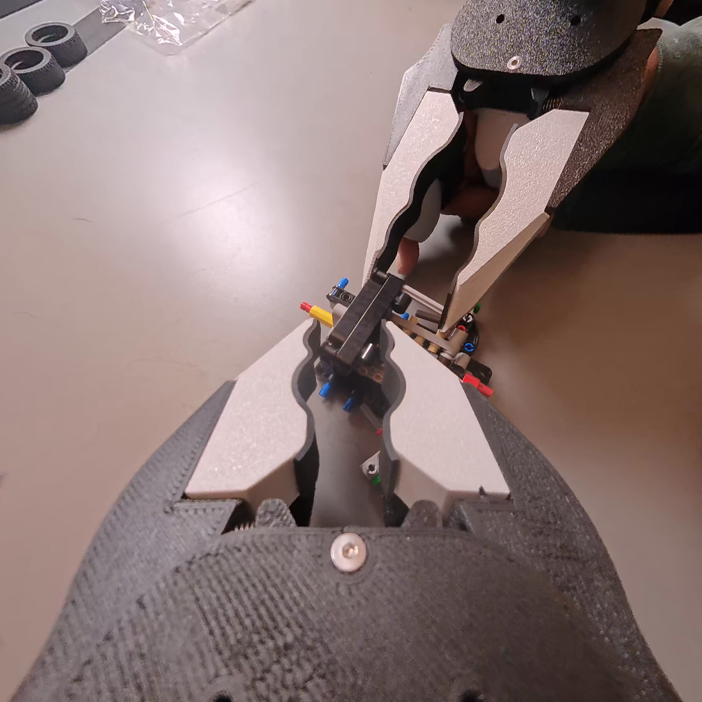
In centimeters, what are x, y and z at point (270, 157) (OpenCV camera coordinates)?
(-6.7, -16.0, 24.3)

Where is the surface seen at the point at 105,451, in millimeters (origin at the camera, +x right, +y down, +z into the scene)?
(-129, 53, 155)

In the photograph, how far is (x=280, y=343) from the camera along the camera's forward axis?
0.112m

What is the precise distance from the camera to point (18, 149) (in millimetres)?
233

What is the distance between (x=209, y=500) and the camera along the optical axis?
0.203ft

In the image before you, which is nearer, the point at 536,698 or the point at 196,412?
the point at 536,698

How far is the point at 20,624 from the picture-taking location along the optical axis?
0.127 meters

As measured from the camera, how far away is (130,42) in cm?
29.4

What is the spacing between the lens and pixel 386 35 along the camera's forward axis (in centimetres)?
31.9

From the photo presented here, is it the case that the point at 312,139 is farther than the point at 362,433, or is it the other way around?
the point at 312,139

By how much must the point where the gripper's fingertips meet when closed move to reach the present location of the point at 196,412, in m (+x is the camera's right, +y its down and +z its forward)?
(-0.043, 0.032, -0.070)

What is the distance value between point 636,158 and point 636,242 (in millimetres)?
58

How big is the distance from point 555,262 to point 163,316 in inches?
10.70

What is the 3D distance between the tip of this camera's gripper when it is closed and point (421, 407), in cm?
7.7

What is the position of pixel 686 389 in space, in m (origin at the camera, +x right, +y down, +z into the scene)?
(0.206, 0.023, 0.181)

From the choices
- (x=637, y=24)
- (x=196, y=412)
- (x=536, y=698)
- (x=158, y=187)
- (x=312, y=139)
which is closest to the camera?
(x=536, y=698)

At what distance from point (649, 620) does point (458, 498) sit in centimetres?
16.7

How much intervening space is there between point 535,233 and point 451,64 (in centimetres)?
9.2

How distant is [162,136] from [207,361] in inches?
8.28

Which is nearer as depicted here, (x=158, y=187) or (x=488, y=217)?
(x=488, y=217)

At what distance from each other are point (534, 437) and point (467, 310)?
88 millimetres

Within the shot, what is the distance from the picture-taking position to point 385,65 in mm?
299

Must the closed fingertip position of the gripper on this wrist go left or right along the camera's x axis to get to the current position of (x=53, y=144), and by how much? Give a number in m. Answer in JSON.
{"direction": "left", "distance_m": 0.240}

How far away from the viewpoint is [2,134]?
23.8cm

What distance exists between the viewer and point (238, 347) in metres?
0.180

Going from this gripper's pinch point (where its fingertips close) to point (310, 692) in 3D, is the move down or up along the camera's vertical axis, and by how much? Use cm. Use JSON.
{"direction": "down", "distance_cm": 5.7}

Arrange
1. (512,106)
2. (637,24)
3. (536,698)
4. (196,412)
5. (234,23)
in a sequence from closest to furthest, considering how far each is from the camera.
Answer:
(536,698)
(196,412)
(637,24)
(512,106)
(234,23)
